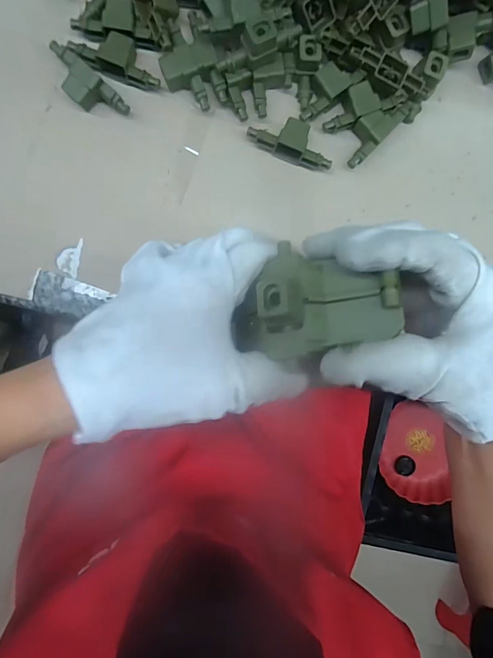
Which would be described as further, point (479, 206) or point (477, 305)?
point (479, 206)

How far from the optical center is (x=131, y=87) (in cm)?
29.2

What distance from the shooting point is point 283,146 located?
11.55 inches

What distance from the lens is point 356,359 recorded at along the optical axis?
17.4cm

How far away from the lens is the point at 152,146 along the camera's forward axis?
300 mm

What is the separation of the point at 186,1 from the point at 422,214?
0.247m

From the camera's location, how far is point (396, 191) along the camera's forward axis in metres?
0.318

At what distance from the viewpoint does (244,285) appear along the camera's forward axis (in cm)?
19.0

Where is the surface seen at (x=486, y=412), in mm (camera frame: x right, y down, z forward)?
(119, 41, 190)

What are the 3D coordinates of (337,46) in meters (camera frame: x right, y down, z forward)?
(0.068, -0.211, 0.287)

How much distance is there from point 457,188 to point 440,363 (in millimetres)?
220

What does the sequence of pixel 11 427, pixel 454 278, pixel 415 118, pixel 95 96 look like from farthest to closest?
pixel 415 118, pixel 95 96, pixel 11 427, pixel 454 278

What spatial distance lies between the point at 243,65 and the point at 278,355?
22.6 cm

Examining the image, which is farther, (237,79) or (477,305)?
(237,79)

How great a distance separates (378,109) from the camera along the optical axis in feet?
0.970

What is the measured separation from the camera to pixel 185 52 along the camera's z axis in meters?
0.284

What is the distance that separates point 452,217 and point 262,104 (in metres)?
0.181

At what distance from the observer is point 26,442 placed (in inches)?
8.38

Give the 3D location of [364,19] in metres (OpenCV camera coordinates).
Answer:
(0.086, -0.226, 0.280)

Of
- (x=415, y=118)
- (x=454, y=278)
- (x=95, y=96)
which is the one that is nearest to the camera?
(x=454, y=278)

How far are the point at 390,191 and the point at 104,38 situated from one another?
24.5 centimetres

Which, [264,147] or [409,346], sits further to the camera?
[264,147]

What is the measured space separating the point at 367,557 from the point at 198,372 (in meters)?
0.728
